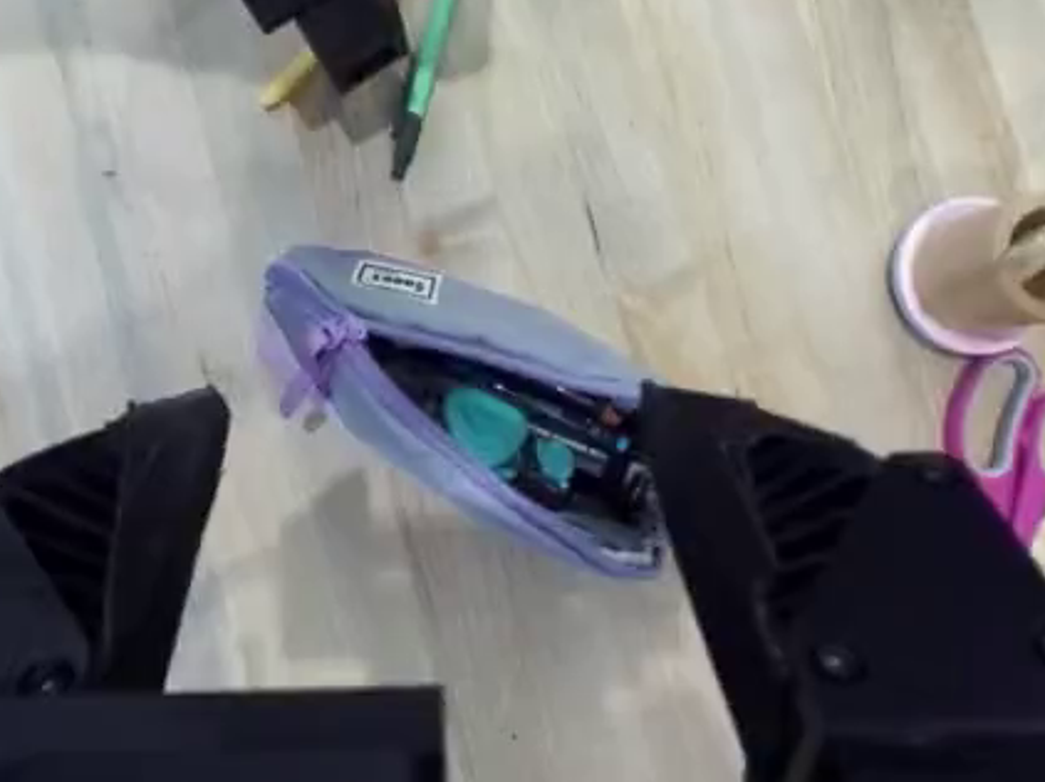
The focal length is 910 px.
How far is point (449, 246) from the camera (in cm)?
46.6
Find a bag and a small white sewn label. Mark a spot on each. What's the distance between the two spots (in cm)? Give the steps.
Bag: pixel (486, 397), depth ≈ 42.5 cm
Small white sewn label: pixel (382, 275), depth ≈ 39.5 cm
Difference in the image plane ≈ 7.2 cm
Depth difference = 42.5 - 39.5 = 3.0 cm
Total distance = sqrt(difference in the image plane^2 + depth difference^2) = sqrt(7.2^2 + 3.0^2) = 7.8 cm
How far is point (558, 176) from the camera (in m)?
0.471
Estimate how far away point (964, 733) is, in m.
0.100
